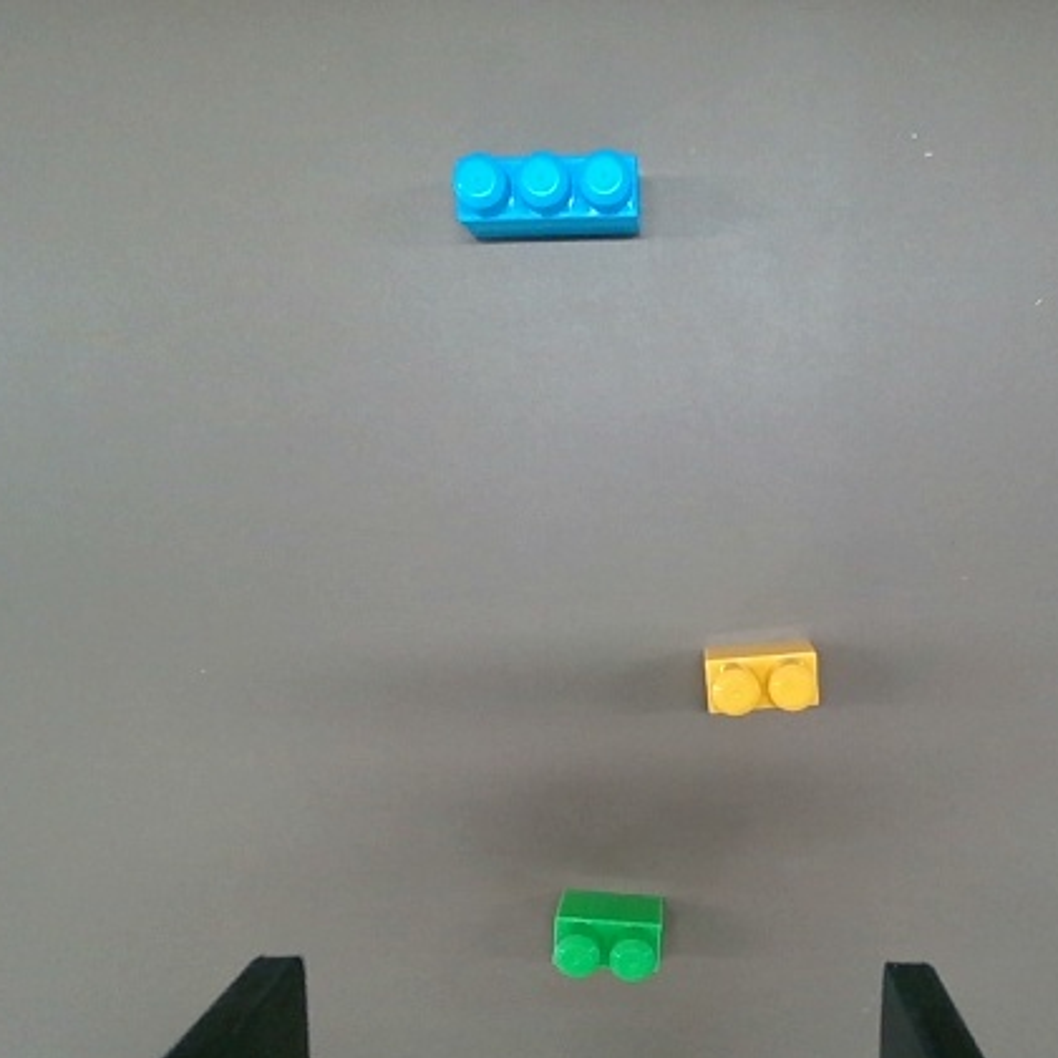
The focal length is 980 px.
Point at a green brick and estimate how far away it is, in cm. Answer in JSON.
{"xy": [605, 938], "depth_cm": 56.9}
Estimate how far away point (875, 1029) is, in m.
0.621
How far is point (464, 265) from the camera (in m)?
0.548
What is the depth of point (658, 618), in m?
0.579
